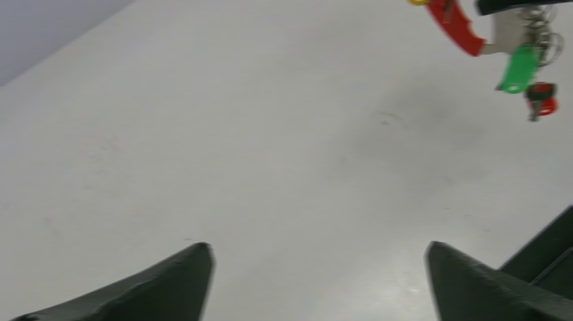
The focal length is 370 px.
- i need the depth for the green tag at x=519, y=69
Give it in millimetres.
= 291
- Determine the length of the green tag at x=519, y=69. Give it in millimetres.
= 40
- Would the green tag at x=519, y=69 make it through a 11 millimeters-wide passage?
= No
